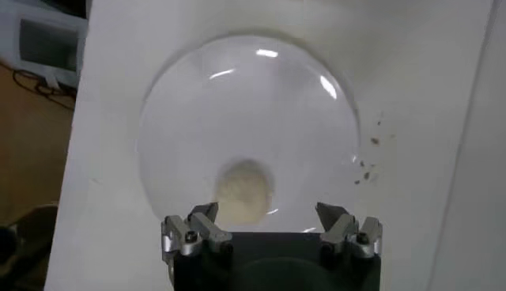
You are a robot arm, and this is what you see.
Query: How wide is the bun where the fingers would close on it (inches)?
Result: 3.4 inches, roughly.
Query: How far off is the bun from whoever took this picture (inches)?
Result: Maybe 15.2 inches.
